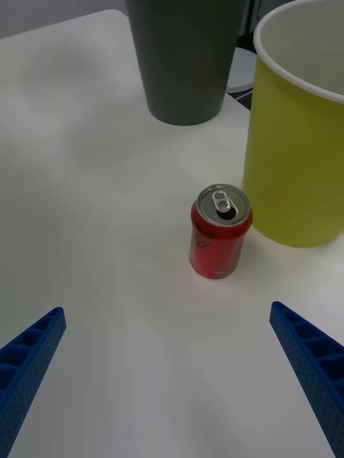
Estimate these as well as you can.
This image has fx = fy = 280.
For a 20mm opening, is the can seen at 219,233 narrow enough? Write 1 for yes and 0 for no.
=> 0
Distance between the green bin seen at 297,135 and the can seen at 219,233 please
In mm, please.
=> 113mm
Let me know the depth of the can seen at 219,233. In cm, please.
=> 27.4cm
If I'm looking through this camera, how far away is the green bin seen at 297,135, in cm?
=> 25.2cm
